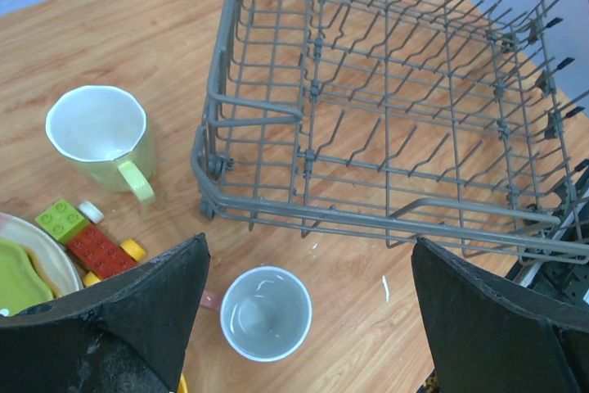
Prompt: Counting everything to the gripper's right as seen by the camera, is the mug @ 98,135 one of the things counted?
Response: No.

Prompt: Suppose a hand presses on the camera-view left side of the mug and shoves it sideways; will the mug go away from the gripper or toward the gripper?
Response: Toward the gripper.

Prompt: Counting pixel rows from the top of the image, which of the mug or the red block @ 98,251 has the lower row index?
Response: The mug.

